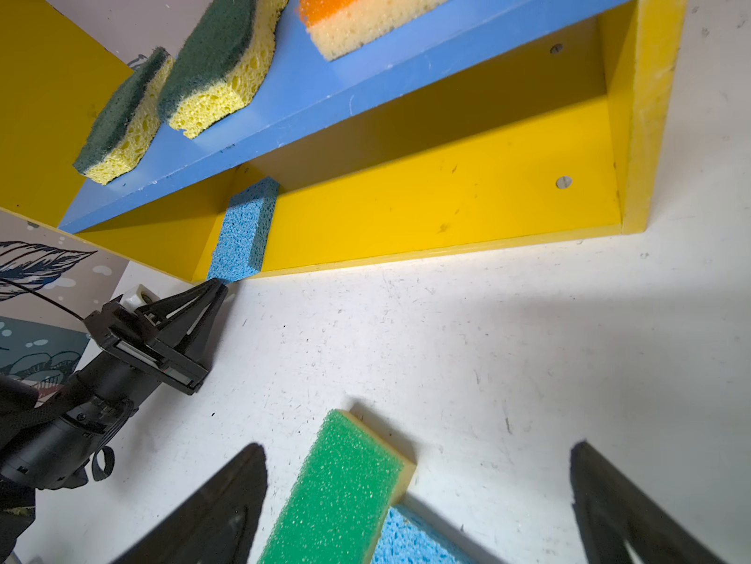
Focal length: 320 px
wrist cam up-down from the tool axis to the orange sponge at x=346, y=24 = up: 11.5 centimeters
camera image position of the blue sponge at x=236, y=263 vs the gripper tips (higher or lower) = higher
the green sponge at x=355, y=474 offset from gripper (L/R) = left: 3.8 centimeters
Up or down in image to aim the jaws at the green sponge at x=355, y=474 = down
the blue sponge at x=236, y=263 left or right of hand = left
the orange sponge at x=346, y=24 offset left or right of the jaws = left: 2.8 centimeters
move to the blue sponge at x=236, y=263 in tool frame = left: 19.8 centimeters; down: 6.1 centimeters; forward: 26.2 centimeters
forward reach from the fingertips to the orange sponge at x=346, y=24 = 10.0 centimeters
